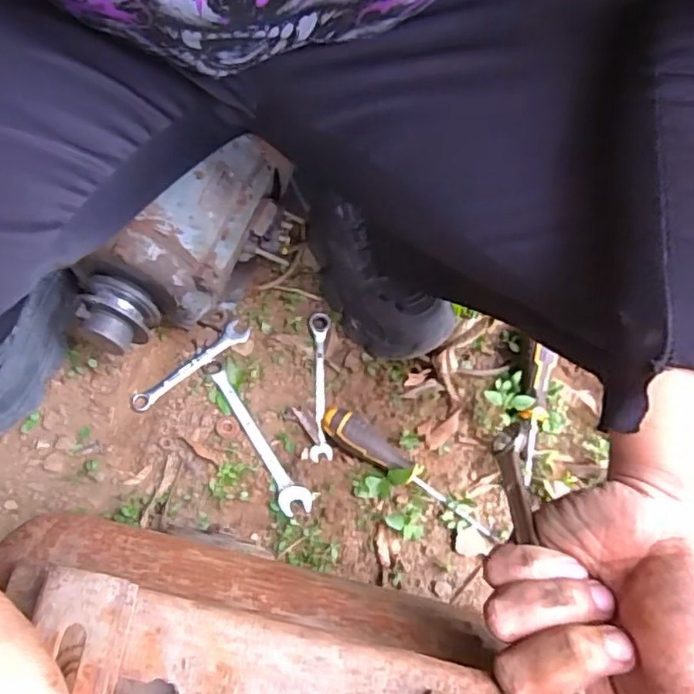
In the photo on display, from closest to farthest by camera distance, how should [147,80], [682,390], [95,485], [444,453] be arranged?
[682,390] < [147,80] < [95,485] < [444,453]

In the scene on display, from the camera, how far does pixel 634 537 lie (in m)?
0.27

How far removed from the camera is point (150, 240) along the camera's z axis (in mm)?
476

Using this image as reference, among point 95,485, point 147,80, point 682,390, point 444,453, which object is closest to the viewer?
point 682,390

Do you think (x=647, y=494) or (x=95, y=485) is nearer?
(x=647, y=494)

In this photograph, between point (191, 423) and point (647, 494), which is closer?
point (647, 494)

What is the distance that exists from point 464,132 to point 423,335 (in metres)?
0.27

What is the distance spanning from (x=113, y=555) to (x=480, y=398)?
43.0cm

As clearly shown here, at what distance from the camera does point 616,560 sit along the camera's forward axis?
0.27 meters

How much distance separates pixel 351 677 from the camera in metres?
0.25

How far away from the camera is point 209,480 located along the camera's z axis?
559mm

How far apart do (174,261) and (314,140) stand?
15.0 centimetres

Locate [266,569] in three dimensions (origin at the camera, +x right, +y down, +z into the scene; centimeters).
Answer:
(-4.9, 12.6, 33.5)

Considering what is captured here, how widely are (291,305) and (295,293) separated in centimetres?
1.7

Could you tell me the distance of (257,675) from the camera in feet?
0.79

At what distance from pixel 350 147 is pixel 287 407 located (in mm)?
275

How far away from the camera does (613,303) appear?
0.31m

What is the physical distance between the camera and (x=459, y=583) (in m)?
0.57

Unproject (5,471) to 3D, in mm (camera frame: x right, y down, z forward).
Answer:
(-330, 122, 525)

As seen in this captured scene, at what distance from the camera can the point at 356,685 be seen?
248 mm

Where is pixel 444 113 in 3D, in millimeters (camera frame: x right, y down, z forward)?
(49, -132, 366)

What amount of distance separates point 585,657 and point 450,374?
40.4 cm
